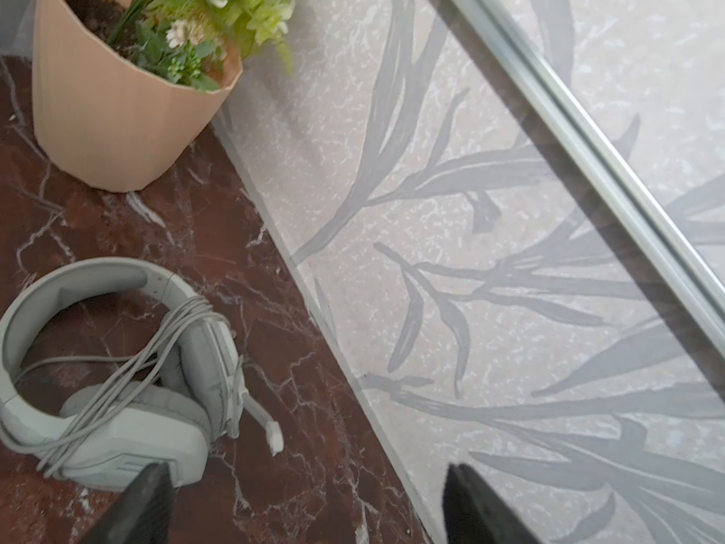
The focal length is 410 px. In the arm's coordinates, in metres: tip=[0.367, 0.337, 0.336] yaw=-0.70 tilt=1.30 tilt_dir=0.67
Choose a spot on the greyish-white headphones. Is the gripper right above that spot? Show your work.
Greyish-white headphones: pixel (114, 386)
Where the gripper would land: below the image
Offset right in the image ~ -0.007 m
Offset up in the image ~ 0.113 m
Image right, in the arm's axes = (cos(yaw), sin(yaw)) = (cos(-0.70), sin(-0.70)) = (0.765, -0.644)
Image up, in the arm's axes = (-sin(yaw), cos(yaw)) = (0.644, 0.765)
Move = offset right * image right + offset up * image up = -0.007 * (0.765, -0.644) + 0.113 * (0.644, 0.765) = (0.067, 0.091) m
Goal = tip + move = (0.367, 0.337) + (0.067, 0.091) = (0.434, 0.428) m
Length of the move = sqrt(0.067**2 + 0.091**2) = 0.113 m
Lined up (within 0.02 m)? 0.113 >= 0.02, so no
